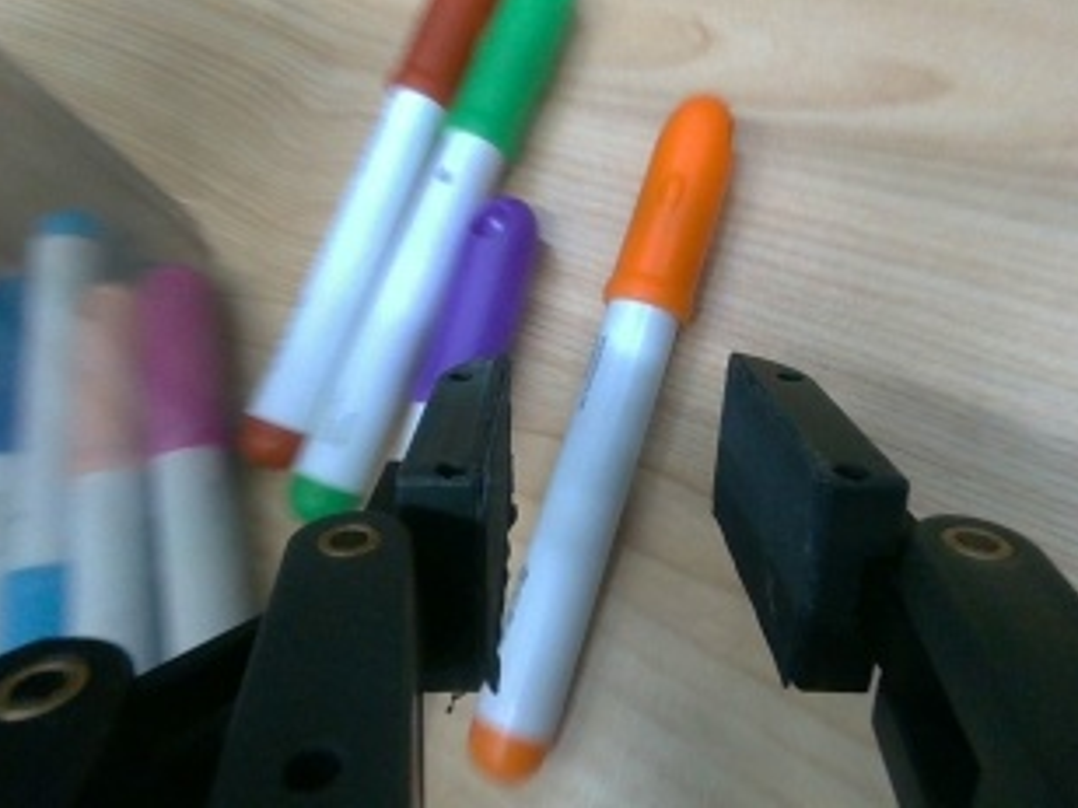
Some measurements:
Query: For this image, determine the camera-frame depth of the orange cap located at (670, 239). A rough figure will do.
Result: 0.15 metres
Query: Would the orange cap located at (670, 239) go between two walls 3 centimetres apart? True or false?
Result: true
